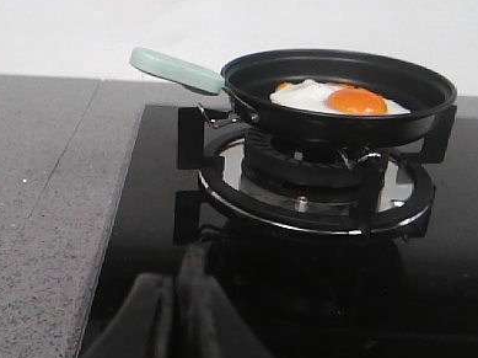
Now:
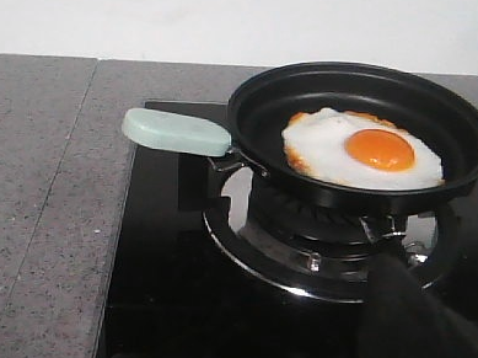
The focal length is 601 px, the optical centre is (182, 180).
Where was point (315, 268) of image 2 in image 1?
[302, 209]
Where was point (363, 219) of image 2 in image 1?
[342, 151]
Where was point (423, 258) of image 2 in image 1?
[401, 204]
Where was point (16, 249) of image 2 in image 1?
[27, 200]
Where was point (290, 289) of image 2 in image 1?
[281, 225]
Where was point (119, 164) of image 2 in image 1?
[122, 146]
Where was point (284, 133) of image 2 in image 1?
[272, 96]
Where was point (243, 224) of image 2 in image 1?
[237, 182]
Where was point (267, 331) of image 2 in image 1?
[259, 253]
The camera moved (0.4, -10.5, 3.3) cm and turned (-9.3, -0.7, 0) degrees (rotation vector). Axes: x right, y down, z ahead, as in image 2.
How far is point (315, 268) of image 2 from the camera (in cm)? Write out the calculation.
Match in image 1: (302, 209)
Lens distortion: small
With the camera's turn undone = (302, 209) rotated by (9.3, 0.7, 0) degrees = (310, 111)
Shift in y = 111 − 268 = -157 px
Pixels from centre = 111 − 180 = -69 px
Depth = (focal length × move down − pixels from centre × move ahead) ÷ shift = (601 × (-10.5) − (-69) × 3.3) ÷ (-157) = (-6310.5 − (-227.7)) ÷ (-157) = -6082.8 ÷ (-157) = 38.7 cm
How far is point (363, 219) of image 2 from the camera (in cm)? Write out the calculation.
Match in image 1: (342, 151)
Lens distortion: small
With the camera's turn undone = (342, 151) rotated by (9.3, 0.7, 0) degrees = (353, 51)
Shift in y = 51 − 219 = -168 px
Pixels from centre = 51 − 180 = -129 px
Depth = (focal length × move down − pixels from centre × move ahead) ÷ shift = (601 × (-10.5) − (-129) × 3.3) ÷ (-168) = (-6310.5 − (-425.7)) ÷ (-168) = -5884.8 ÷ (-168) = 35.0 cm
